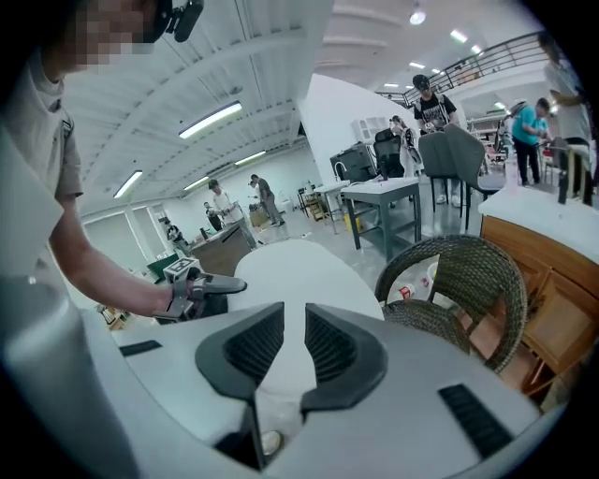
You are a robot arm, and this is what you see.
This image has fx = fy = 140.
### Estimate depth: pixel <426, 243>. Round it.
roughly 18in

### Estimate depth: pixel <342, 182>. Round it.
roughly 86in

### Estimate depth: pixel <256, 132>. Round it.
roughly 140in

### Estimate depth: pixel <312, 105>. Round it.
roughly 98in

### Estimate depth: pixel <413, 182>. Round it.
roughly 35in

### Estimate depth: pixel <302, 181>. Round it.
roughly 204in

